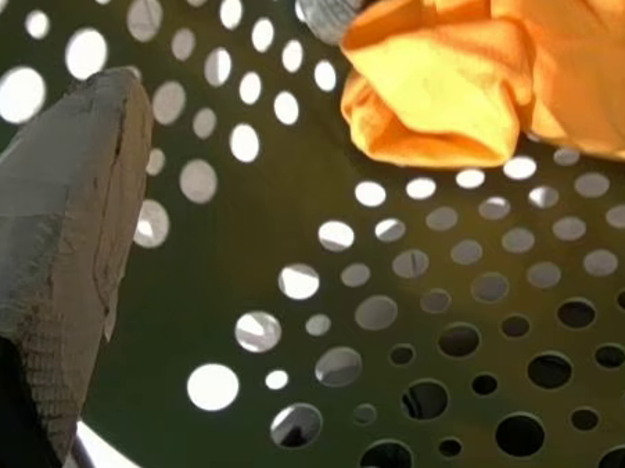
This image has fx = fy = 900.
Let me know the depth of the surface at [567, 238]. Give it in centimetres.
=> ~40.1 centimetres.
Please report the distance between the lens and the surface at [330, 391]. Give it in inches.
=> ~14.4 inches.
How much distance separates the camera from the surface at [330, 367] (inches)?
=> ~14.7 inches.
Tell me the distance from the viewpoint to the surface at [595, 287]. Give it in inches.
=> ~14.8 inches.
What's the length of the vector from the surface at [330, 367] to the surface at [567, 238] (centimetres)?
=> ~12.2 centimetres.
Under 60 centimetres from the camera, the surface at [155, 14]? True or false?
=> True.
